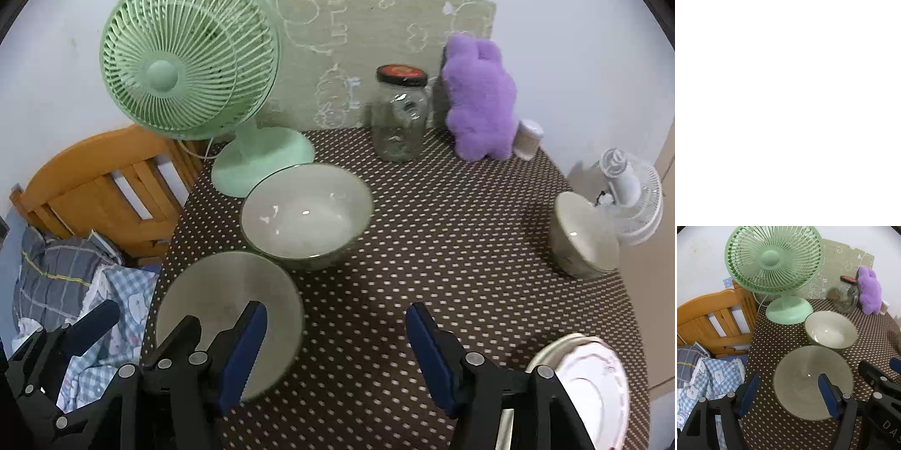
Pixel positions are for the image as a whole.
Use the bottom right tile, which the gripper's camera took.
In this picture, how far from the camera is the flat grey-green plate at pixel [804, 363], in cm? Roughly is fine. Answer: roughly 18 centimeters
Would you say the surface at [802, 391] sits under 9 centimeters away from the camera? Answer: no
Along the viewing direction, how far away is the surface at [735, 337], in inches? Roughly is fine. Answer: roughly 22 inches
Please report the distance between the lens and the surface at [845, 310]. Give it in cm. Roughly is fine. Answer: roughly 36 centimeters
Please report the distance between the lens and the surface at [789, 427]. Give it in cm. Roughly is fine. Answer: roughly 15 centimeters
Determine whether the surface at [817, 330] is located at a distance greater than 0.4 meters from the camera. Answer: no
